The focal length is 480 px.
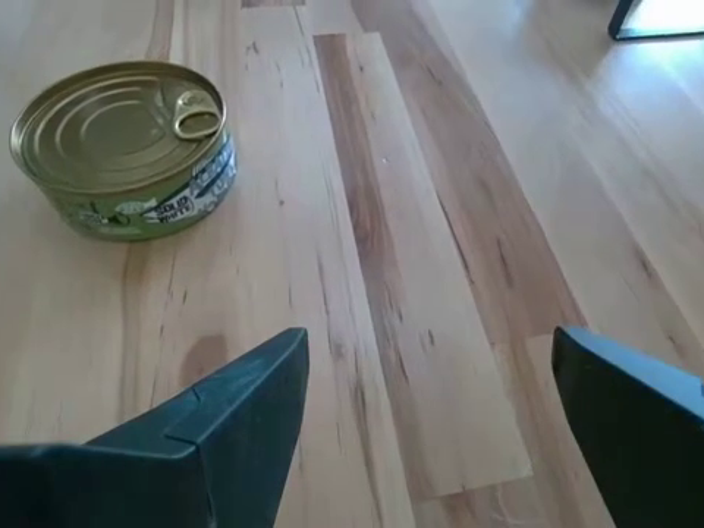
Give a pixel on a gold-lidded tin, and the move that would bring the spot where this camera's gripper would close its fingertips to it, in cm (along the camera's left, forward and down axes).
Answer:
[123,144], offset (11.5, 9.9, -6.9)

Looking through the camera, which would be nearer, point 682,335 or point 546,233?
point 682,335

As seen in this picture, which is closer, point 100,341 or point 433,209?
point 100,341

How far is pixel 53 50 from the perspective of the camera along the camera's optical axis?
0.298 metres

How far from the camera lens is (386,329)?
0.622ft

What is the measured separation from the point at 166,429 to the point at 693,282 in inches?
8.82

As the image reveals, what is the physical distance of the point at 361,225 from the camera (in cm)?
22.0

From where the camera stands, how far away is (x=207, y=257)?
21.1cm

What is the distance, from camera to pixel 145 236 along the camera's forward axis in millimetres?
212

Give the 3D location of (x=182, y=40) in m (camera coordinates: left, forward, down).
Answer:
(0.105, 0.306, -0.140)

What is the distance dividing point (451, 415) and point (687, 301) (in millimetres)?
119

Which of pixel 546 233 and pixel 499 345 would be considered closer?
pixel 499 345

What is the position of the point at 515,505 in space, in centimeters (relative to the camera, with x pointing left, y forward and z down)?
(-5.4, 15.2, 8.0)

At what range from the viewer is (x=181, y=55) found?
0.296 metres

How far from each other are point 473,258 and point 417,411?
0.074 metres

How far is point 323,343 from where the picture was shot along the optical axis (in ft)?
0.613

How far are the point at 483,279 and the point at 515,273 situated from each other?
1.5cm

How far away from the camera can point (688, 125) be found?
0.261m
